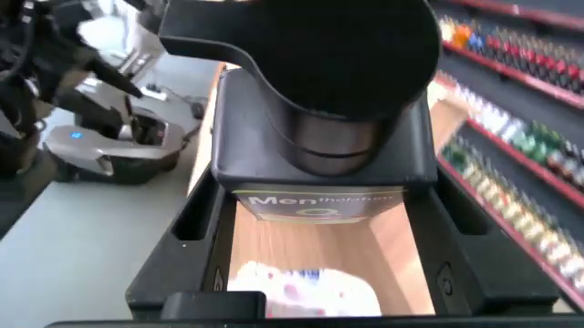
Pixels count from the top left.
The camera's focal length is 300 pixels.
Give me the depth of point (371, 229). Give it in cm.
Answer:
roughly 89.3 centimeters
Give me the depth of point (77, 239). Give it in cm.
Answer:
roughly 120.1 centimeters
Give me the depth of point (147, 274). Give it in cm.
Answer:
roughly 7.4 centimeters
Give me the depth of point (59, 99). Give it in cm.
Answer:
roughly 35.1 centimeters
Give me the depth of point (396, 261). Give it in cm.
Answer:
roughly 77.0 centimeters
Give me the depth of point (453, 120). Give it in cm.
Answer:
roughly 72.7 centimeters
